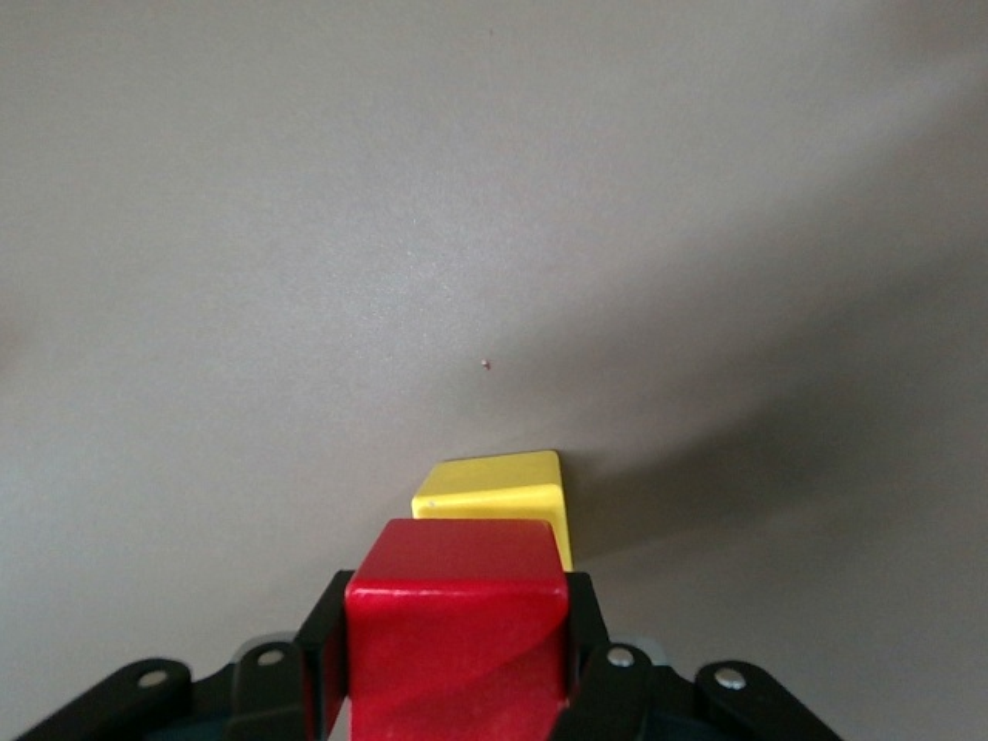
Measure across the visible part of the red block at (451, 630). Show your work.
Physical size ≈ 4.8 cm
Opposite edges: (348, 630), (564, 630)
Apparent size = 564 - 348 = 216 px
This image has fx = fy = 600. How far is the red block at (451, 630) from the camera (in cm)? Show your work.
Depth = focal length · physical size / apparent size = 600 · 4.8 / 216 = 13.3 cm
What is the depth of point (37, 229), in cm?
23.9
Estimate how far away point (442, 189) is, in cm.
22.7
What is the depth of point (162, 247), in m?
0.237
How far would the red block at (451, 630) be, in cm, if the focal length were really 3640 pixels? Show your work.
Depth = focal length · physical size / apparent size = 3640 · 4.8 / 216 = 80.9 cm
